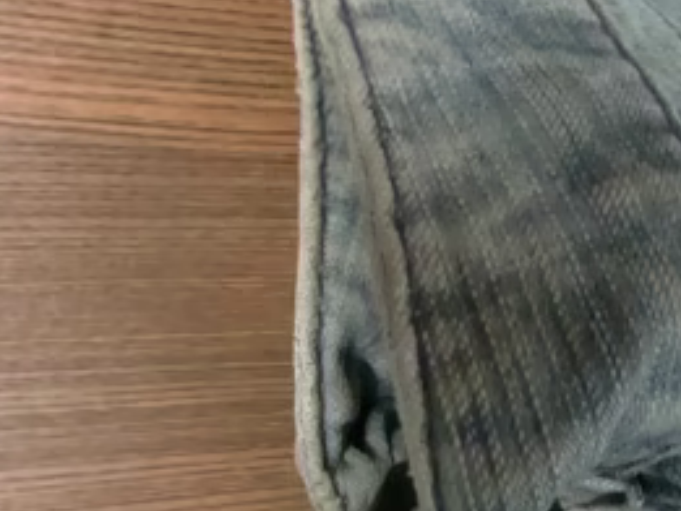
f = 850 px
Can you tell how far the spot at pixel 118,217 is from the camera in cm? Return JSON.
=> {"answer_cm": 22}
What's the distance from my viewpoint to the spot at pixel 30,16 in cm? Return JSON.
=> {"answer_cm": 21}
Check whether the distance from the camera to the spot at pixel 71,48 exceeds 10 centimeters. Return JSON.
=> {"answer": true}
